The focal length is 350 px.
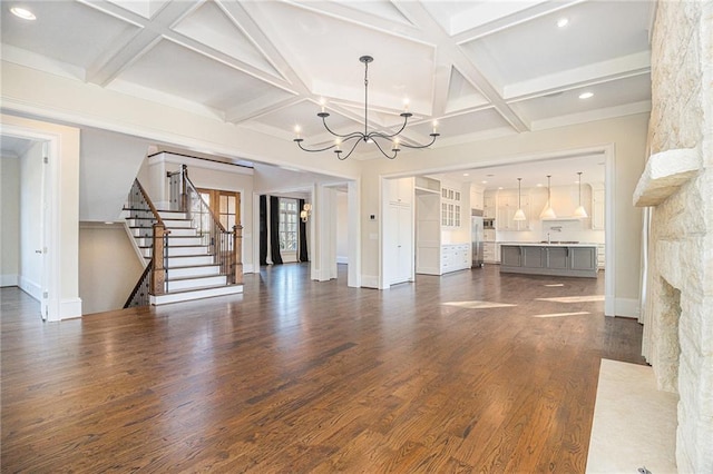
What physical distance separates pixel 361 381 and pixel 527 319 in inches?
117

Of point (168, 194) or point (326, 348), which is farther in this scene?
point (168, 194)

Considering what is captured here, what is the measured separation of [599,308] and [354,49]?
512 centimetres

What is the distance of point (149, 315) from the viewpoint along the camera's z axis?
494 centimetres

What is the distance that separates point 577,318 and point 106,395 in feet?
17.3

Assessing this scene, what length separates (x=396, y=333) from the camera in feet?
13.4

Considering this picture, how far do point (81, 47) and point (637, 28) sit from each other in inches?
199

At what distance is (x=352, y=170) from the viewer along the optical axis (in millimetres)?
7527

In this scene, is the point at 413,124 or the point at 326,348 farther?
the point at 413,124

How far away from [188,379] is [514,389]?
2.49 meters

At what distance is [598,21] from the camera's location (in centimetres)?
297

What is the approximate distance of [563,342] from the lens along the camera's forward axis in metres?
3.73

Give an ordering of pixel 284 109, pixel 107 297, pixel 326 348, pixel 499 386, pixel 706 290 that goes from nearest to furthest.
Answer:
pixel 706 290 → pixel 499 386 → pixel 326 348 → pixel 284 109 → pixel 107 297

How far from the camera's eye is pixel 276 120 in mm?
5367

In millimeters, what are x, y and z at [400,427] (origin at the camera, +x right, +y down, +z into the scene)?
(262, 1136, 2100)

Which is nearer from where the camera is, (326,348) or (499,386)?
(499,386)

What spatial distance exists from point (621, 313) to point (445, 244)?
5.33 m

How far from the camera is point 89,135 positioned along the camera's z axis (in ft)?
16.1

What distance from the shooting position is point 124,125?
409 cm

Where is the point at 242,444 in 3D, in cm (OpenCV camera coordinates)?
(-62, 114, 193)

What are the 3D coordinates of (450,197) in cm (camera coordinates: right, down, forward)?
(280, -118, 1050)

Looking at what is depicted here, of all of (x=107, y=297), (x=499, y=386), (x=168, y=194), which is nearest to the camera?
(x=499, y=386)

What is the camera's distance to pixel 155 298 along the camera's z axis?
5.62m
